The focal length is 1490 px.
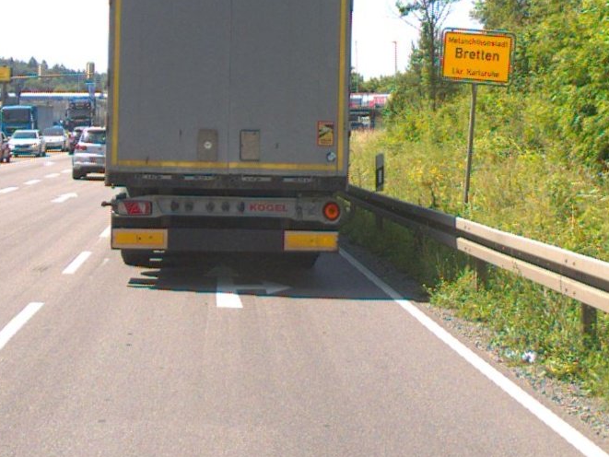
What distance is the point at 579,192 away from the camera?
899 inches

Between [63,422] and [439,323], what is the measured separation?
17.7 ft

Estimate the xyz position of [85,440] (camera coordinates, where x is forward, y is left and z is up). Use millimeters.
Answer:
(7643, 1119, -1028)

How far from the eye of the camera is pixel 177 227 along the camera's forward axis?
52.5 ft

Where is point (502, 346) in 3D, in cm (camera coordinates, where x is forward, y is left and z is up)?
(1129, -149, -84)

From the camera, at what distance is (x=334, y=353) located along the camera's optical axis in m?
11.1

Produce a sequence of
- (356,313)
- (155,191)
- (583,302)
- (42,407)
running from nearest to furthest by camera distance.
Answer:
(42,407)
(583,302)
(356,313)
(155,191)

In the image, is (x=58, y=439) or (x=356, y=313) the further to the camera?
(x=356, y=313)

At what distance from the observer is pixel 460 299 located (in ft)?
47.5

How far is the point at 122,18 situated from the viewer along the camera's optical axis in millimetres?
14924

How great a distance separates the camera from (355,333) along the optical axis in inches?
478

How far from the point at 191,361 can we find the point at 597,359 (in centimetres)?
278

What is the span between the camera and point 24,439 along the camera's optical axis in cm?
764

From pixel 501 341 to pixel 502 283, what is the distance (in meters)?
1.48

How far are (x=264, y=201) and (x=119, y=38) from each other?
4.45 meters

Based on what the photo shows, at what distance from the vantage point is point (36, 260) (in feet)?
60.3

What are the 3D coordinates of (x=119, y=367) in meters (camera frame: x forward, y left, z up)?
(10.16, 1.26, -0.90)

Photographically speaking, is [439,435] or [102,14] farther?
[102,14]

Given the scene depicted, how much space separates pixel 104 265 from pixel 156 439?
1037 cm

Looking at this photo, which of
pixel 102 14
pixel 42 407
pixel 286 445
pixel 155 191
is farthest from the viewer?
pixel 155 191

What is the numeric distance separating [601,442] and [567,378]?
2351 millimetres

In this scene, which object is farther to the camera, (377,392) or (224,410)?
(377,392)

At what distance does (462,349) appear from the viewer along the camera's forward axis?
37.3 ft
